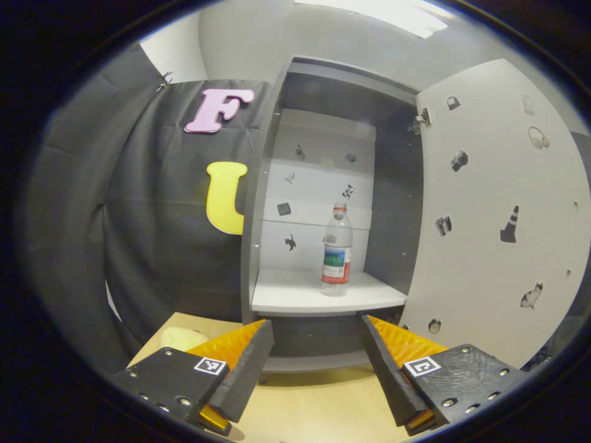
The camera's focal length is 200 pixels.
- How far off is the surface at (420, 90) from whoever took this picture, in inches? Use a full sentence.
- The distance between the lens and the surface at (420, 90) is 13.8 inches.
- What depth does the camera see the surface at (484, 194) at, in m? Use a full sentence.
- The camera sees the surface at (484, 194) at a depth of 0.213 meters.
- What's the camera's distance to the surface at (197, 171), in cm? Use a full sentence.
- The camera is separated from the surface at (197, 171) by 73.9 centimeters.
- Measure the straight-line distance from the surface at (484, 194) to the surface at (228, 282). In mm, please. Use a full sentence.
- The estimated distance from the surface at (228, 282) to the surface at (484, 194) is 851 millimeters.
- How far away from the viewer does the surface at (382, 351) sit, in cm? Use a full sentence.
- The distance between the lens and the surface at (382, 351) is 8.3 centimeters.
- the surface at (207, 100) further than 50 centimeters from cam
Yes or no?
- yes
